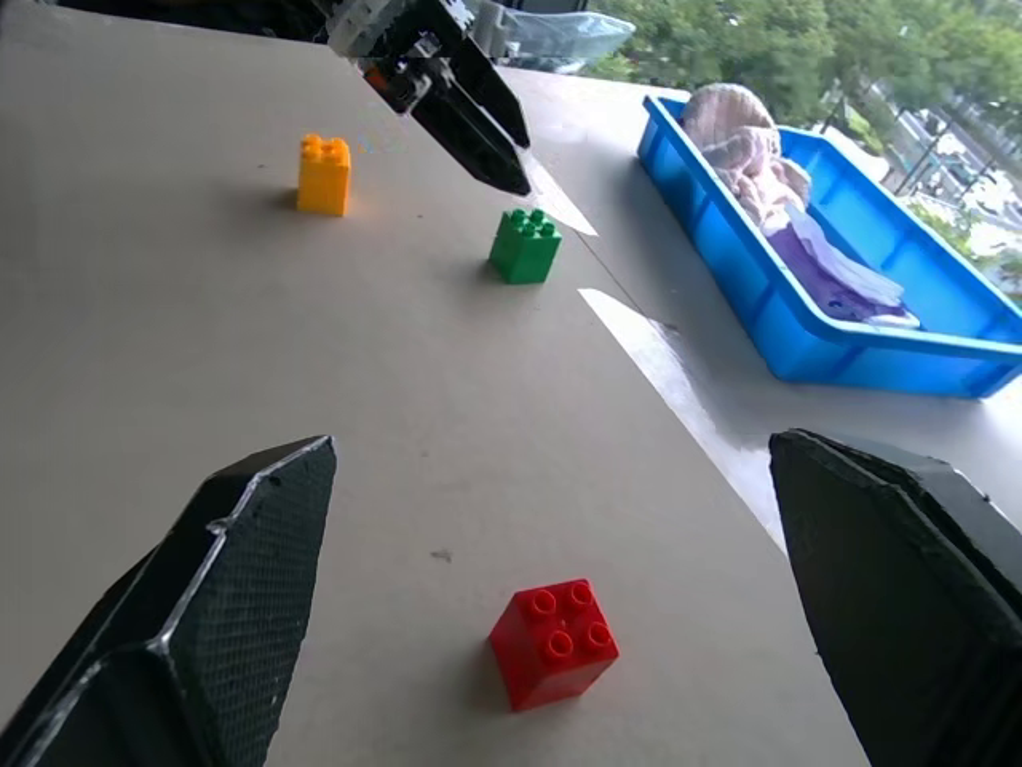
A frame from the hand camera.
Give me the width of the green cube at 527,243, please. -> 3.9cm
